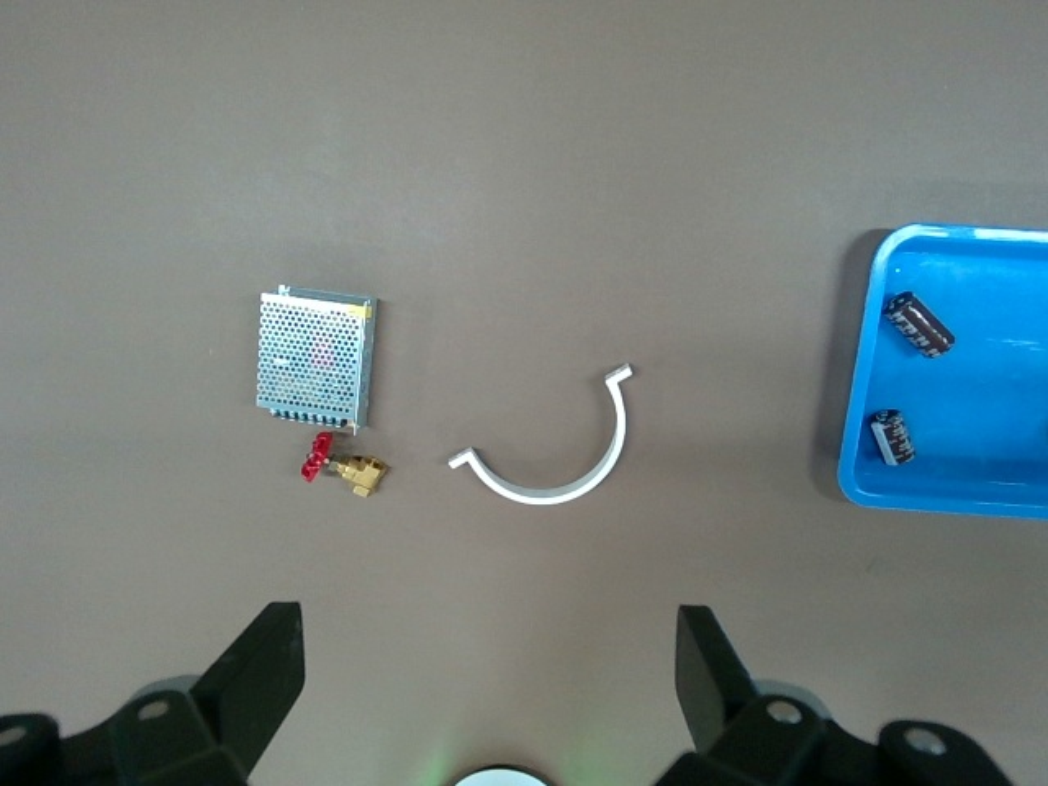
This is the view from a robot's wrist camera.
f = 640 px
Carrying the tray seen at 973,405 to the perforated metal box seen at 315,334 means a horizontal move to the left in the frame.
Along the image's vertical axis, the perforated metal box seen at 315,334 is displaced from the white curved clip in this direction: up.
The horizontal direction the white curved clip must move in the image to reach the tray seen at 973,405 is right.
